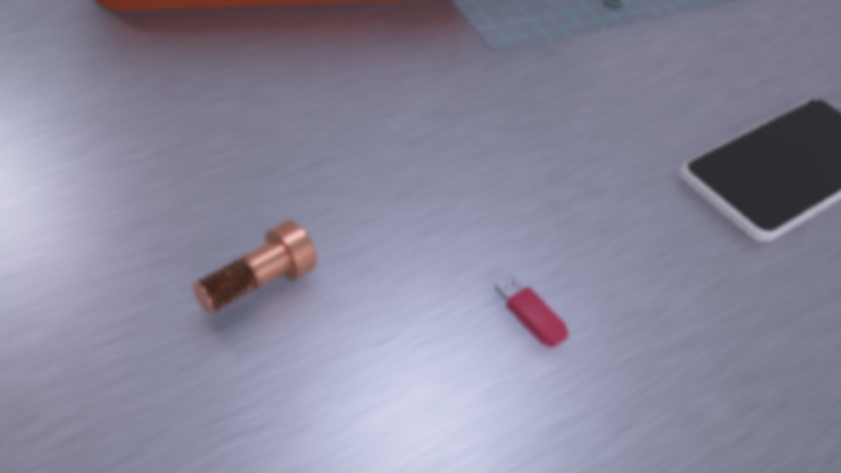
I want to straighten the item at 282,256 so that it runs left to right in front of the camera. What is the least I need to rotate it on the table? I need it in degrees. 42 degrees
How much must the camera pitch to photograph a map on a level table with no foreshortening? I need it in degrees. 41 degrees
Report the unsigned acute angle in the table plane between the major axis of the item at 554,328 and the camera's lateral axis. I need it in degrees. 52 degrees
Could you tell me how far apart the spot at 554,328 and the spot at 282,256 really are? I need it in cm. 15.0 centimetres
